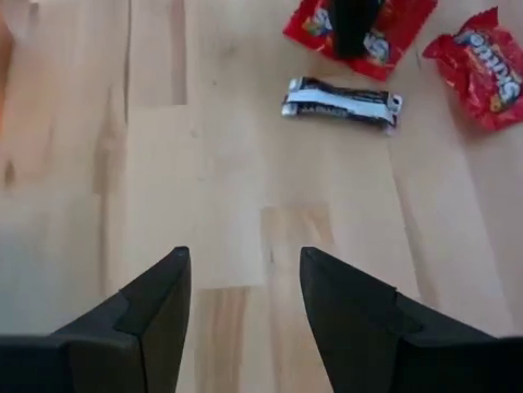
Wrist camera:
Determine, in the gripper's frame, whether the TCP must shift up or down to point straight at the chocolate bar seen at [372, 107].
up
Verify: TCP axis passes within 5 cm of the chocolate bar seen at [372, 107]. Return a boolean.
false
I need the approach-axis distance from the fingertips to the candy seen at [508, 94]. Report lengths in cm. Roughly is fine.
14 cm
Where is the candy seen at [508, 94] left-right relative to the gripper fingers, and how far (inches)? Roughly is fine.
right: 7 in
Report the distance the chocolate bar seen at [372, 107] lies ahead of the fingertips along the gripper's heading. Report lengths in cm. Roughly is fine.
14 cm
